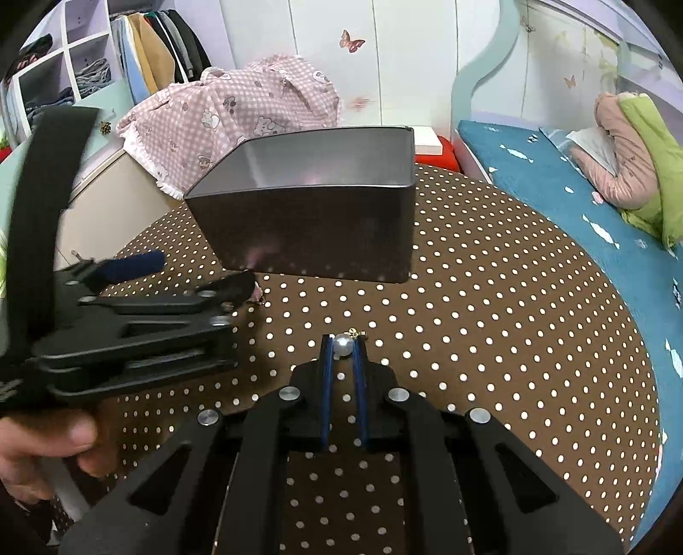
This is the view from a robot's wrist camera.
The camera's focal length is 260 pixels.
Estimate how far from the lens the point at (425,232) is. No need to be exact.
Roughly 0.19 m
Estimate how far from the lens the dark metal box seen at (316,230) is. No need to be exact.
Roughly 0.14 m
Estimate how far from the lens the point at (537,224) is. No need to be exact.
Roughly 0.18 m
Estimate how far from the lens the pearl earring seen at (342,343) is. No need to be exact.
Roughly 0.13 m
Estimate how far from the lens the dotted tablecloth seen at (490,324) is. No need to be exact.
Roughly 0.13 m
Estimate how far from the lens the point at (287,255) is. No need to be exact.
Roughly 0.16 m
